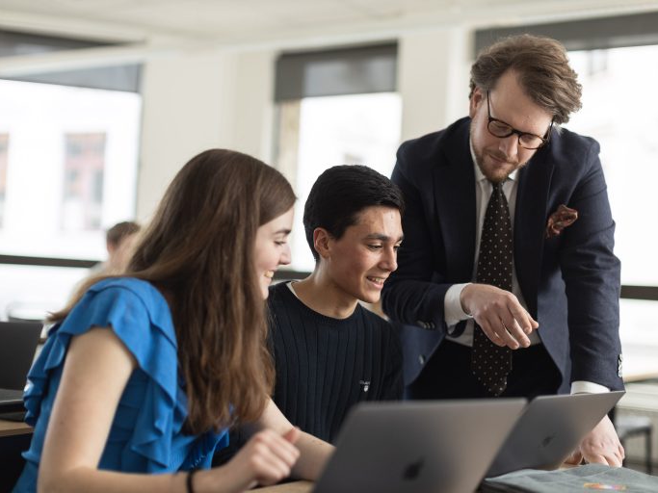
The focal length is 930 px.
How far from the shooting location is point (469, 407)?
108cm

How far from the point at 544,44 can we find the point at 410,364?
743mm

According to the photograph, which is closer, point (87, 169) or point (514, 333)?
point (514, 333)

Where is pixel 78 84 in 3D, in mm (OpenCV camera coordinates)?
(-1719, -1114, 6422)

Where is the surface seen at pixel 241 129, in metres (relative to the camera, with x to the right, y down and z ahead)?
(-0.63, -0.84, 6.69)

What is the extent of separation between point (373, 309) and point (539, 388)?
2.51 m

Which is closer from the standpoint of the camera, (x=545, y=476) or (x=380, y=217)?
(x=545, y=476)

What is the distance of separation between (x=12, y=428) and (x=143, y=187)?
15.9 feet

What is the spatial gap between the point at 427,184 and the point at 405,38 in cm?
403

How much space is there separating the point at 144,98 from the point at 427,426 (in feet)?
19.1

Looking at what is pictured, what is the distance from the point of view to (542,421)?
4.63 ft

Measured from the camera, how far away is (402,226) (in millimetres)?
2083

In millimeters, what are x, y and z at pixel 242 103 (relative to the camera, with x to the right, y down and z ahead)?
(-622, -1026, 6701)

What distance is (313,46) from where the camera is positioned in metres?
6.34

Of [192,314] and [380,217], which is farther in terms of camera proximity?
[380,217]

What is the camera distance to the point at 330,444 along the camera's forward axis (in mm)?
1733

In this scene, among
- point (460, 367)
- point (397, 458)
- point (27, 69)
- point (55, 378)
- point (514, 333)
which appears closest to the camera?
point (397, 458)

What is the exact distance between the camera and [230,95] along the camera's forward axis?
673 cm

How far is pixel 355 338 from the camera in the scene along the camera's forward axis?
202 cm

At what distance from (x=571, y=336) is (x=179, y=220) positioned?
0.87 metres

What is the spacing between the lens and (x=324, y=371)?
197 cm

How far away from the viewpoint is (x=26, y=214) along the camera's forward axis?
668 centimetres

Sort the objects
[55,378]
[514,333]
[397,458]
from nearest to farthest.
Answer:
[397,458] → [55,378] → [514,333]
